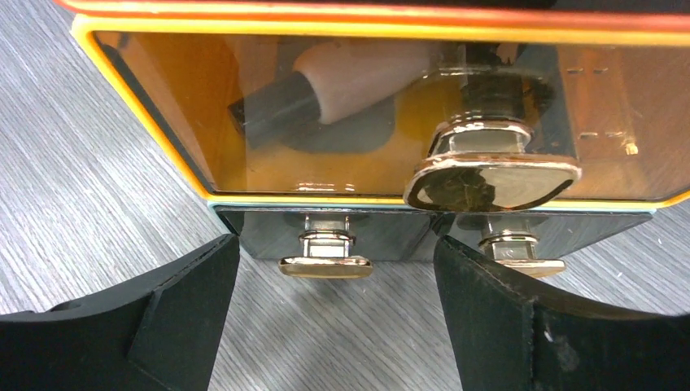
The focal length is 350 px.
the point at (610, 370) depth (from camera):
56 mm
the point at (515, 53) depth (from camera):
63 mm
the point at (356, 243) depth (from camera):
155 mm
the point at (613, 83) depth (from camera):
69 mm
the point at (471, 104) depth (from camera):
76 mm
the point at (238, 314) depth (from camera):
178 mm
